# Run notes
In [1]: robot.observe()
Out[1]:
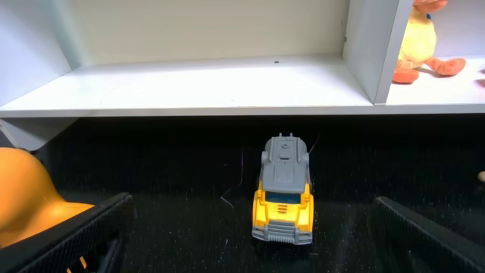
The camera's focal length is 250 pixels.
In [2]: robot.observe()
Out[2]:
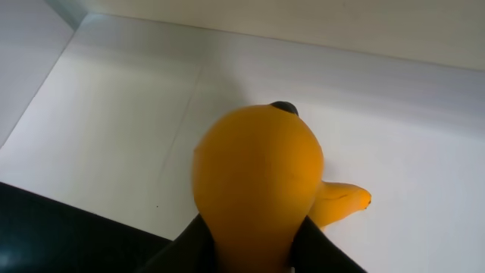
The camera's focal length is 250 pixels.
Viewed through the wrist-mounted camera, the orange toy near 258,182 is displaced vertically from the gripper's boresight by 0.030 m up.
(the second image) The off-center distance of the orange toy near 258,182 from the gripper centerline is 0.007 m to the right.
